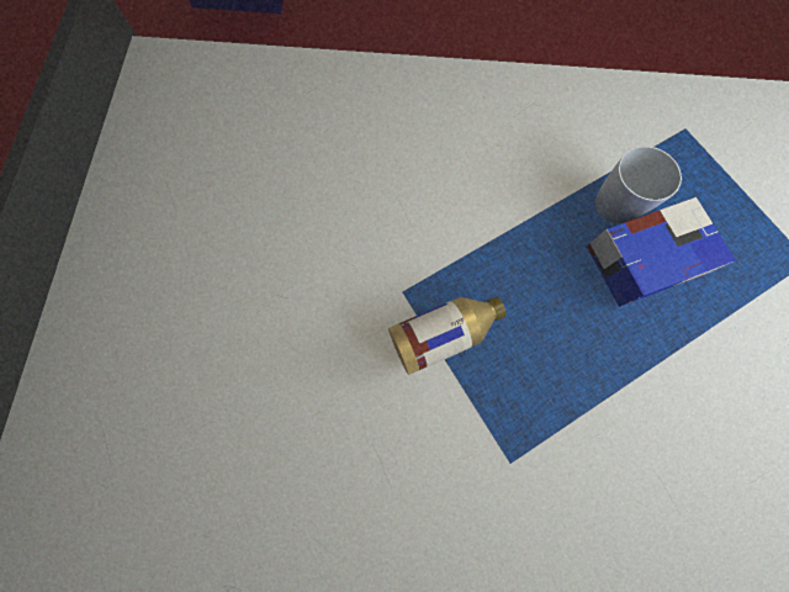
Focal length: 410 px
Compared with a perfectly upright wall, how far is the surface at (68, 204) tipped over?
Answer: 0°
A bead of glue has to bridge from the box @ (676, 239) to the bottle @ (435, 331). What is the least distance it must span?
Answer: 169 mm
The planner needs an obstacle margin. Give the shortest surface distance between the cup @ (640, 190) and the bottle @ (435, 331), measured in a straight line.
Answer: 218 mm
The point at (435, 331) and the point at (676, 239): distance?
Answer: 350 mm
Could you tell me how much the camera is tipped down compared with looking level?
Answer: 74°
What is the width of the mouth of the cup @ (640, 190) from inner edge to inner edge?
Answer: 79 mm
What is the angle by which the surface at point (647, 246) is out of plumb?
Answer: 90°
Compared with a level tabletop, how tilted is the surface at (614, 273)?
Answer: 90°
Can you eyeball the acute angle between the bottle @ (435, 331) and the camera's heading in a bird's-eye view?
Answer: 66°
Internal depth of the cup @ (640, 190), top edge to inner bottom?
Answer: 80 mm
